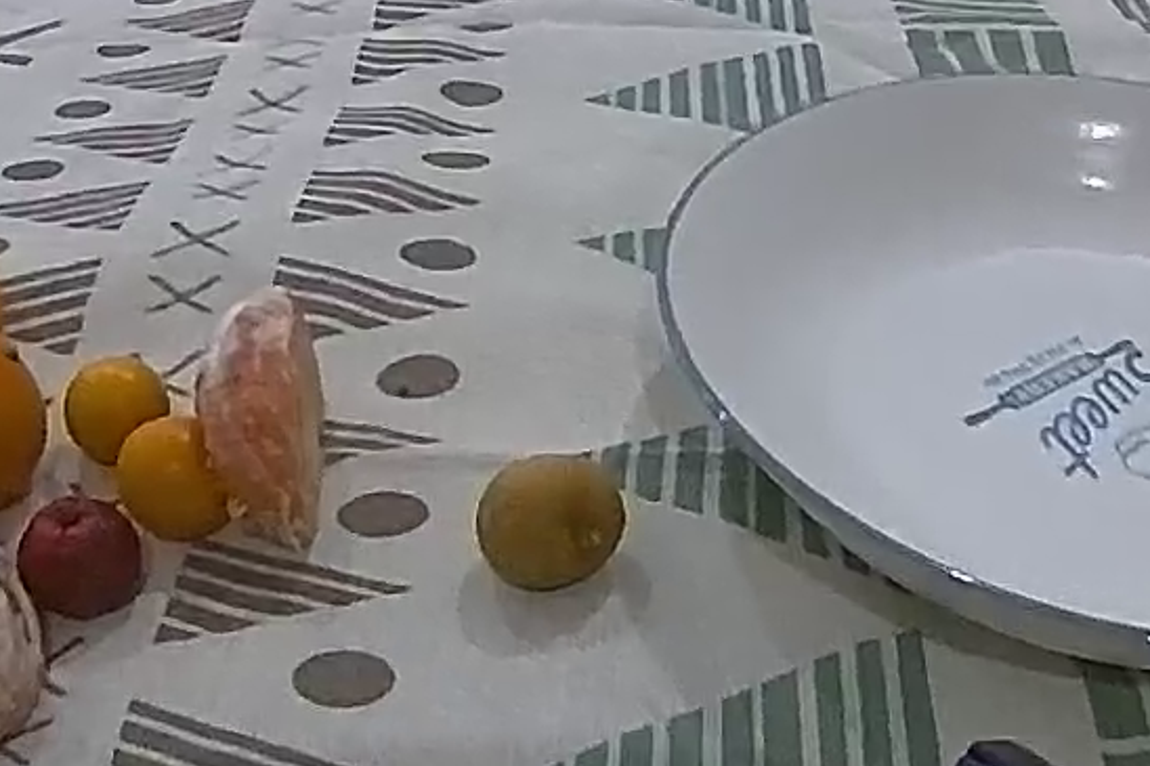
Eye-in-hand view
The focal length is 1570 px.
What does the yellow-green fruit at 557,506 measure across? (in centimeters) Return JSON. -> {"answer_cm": 2.8}
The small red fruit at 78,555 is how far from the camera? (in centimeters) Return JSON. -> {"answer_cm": 29.9}
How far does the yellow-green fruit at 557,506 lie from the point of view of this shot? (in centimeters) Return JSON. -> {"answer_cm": 29.5}
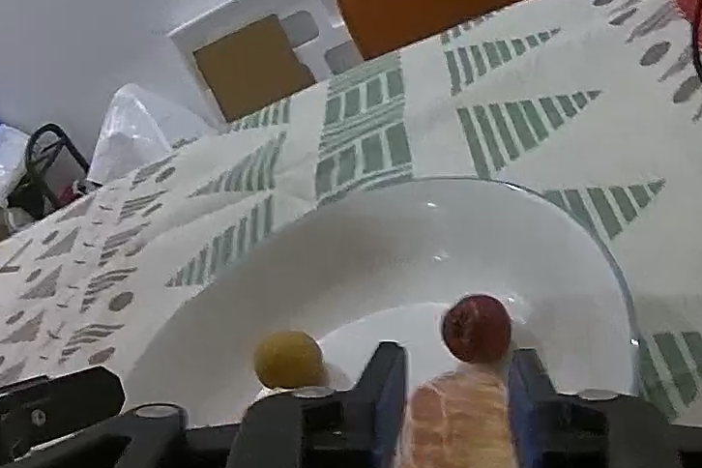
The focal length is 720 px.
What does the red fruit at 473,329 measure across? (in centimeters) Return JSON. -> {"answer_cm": 2.3}
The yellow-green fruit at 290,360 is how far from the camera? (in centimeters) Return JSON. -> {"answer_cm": 26.4}
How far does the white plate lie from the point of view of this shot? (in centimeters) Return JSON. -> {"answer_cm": 29.2}
